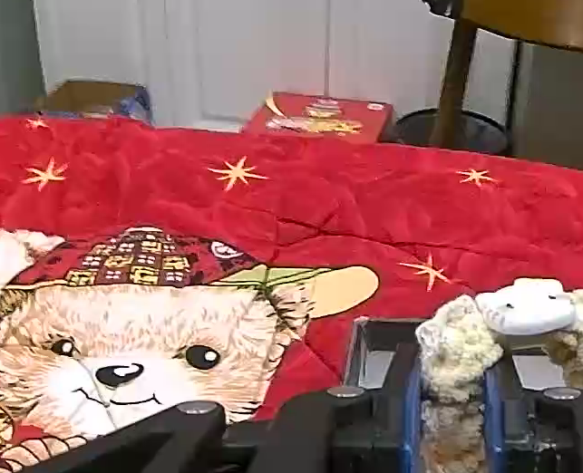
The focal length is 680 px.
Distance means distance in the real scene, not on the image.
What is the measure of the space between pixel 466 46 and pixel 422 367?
0.863 meters

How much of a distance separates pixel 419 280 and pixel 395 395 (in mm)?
200

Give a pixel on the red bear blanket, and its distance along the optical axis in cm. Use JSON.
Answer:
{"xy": [238, 214], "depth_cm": 35.2}

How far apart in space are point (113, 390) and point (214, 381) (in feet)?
0.133

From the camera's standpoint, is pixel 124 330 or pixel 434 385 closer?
pixel 434 385

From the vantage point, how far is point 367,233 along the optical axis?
33.7 centimetres

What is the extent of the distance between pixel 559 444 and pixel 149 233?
0.276 meters

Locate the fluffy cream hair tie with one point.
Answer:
(528, 332)

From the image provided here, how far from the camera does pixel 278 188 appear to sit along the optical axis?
14.59 inches

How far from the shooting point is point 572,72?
3.666ft

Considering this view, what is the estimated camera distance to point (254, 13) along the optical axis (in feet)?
5.238

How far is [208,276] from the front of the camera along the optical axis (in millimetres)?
311

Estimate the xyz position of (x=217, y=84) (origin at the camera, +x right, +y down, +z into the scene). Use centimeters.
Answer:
(-20.3, -38.9, 174.0)

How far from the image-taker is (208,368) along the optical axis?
0.265 meters

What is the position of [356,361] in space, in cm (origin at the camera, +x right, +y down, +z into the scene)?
(2.0, 4.0, 21.5)

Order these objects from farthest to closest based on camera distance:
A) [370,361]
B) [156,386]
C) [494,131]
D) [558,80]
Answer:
[494,131]
[558,80]
[156,386]
[370,361]

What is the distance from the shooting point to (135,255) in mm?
326

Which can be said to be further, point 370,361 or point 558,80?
point 558,80

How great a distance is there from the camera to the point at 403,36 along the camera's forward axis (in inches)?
59.92
